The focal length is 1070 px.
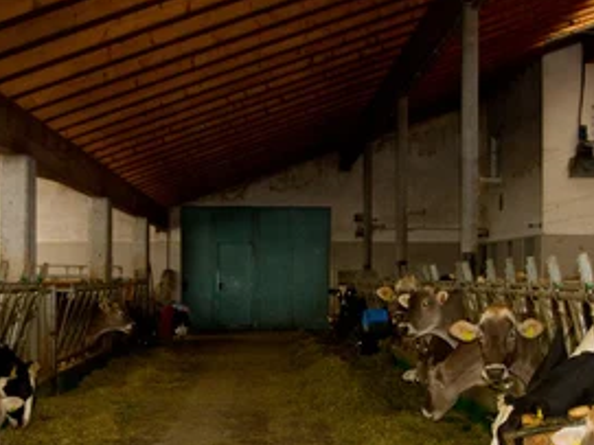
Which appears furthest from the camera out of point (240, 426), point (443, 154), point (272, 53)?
point (443, 154)

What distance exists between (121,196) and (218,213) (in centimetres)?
900

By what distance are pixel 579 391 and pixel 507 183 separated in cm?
1540

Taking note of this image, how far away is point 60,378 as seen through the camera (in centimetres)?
1285

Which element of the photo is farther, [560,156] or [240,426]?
[560,156]

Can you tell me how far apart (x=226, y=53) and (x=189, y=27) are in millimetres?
1610

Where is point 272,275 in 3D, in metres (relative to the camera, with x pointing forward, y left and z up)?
(27.50, 0.62, -1.35)

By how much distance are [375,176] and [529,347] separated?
17984 mm

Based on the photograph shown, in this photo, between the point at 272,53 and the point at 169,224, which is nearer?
the point at 272,53

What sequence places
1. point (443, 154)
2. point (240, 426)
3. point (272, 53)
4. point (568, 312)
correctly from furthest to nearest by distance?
point (443, 154)
point (272, 53)
point (240, 426)
point (568, 312)

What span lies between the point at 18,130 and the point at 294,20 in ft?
10.6

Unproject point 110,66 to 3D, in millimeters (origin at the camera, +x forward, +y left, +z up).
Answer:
(10630, 1832, 1523)

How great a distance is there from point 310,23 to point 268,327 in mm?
16163

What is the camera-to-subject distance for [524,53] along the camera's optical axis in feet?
62.9

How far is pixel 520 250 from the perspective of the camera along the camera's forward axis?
20370 mm

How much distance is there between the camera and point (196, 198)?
27.3 meters

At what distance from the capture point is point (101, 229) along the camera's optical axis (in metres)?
17.4

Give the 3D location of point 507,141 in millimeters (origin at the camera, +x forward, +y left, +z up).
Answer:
(21781, -4194, 1603)

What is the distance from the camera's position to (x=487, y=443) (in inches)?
345

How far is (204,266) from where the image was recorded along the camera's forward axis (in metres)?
27.6

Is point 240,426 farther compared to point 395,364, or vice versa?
point 395,364

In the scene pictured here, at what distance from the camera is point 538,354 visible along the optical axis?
29.8 ft

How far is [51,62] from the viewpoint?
968 centimetres
